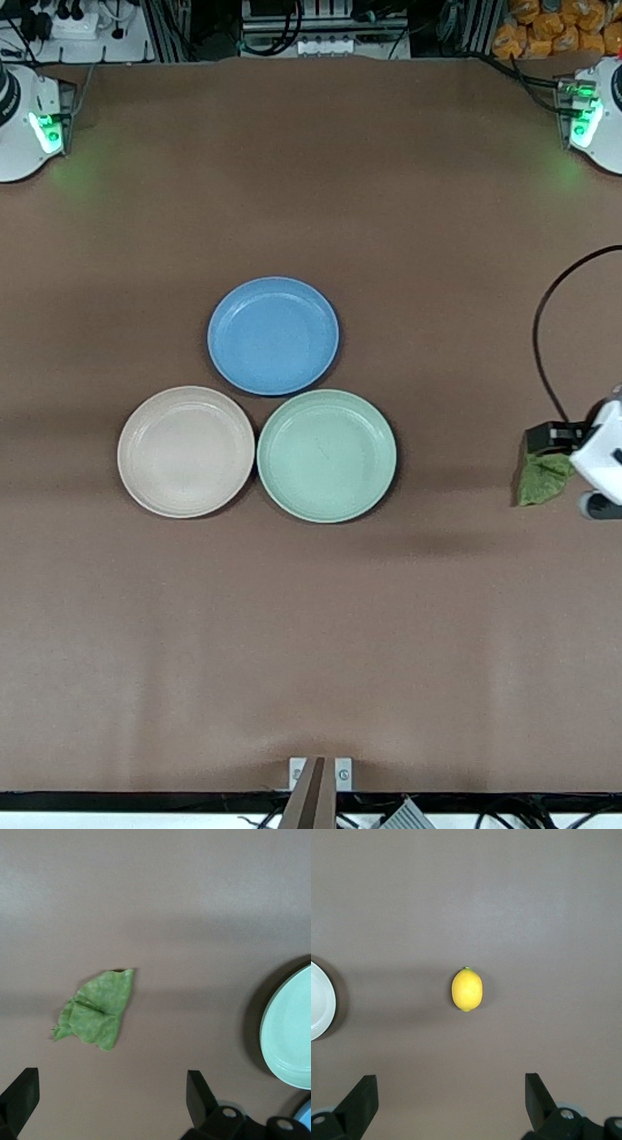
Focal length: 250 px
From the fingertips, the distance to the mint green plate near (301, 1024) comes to 30.6 centimetres.
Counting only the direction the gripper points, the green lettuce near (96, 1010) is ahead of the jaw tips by 16.3 centimetres.
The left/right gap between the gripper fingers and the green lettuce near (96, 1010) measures 3.2 centimetres left.
